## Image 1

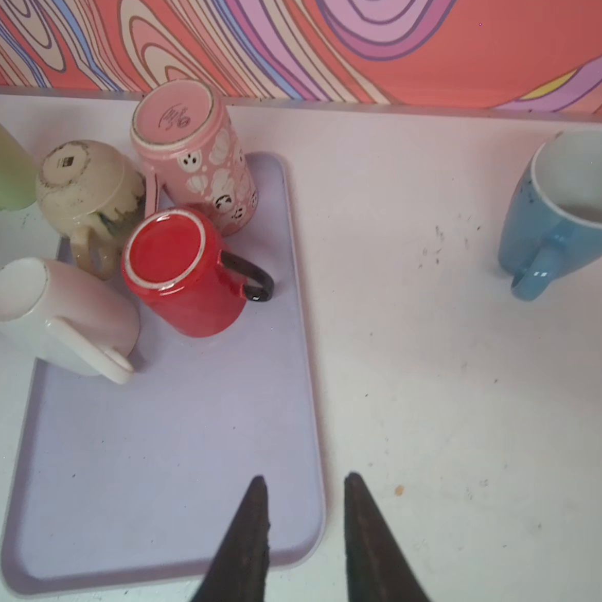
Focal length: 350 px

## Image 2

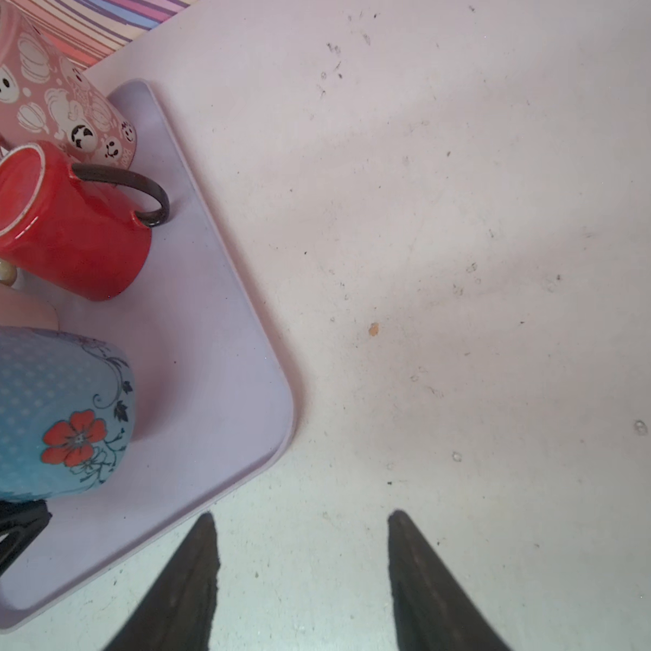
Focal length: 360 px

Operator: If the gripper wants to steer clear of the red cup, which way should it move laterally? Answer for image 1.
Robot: right
